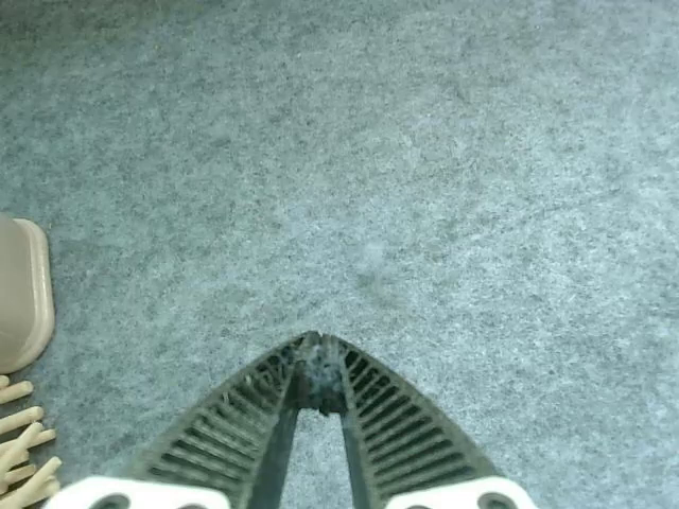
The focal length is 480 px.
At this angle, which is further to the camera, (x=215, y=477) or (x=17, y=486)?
(x=17, y=486)

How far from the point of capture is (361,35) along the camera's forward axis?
258 mm

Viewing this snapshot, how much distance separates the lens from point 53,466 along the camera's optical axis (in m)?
0.18

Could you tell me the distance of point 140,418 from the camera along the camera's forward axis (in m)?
0.18

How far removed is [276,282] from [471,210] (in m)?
0.09

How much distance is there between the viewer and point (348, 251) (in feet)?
0.68

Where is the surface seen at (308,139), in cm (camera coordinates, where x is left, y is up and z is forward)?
(2.1, 5.6, 23.2)

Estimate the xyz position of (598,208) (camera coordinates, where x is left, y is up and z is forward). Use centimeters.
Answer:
(-10.5, 2.0, 20.5)

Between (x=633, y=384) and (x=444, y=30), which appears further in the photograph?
(x=444, y=30)

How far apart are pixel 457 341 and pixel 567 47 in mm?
165

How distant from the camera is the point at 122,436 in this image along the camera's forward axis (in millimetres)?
181

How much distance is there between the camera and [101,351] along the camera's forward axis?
19.6cm

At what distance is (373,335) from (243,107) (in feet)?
0.44

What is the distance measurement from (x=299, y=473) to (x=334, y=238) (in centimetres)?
9.4

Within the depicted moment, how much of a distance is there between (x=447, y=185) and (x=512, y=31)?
0.331 ft

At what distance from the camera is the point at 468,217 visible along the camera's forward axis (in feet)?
0.68

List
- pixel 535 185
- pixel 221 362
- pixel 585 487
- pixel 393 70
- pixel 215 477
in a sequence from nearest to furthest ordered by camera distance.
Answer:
pixel 215 477
pixel 585 487
pixel 221 362
pixel 535 185
pixel 393 70

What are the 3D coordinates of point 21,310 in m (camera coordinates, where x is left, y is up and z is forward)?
(0.132, -0.022, 0.192)

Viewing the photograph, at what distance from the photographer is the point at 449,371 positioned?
182 millimetres

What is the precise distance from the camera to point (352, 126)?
23.3 cm

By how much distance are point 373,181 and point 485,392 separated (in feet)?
0.34

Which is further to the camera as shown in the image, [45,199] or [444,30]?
[444,30]

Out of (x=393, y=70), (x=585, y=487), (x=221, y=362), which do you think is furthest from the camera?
(x=393, y=70)
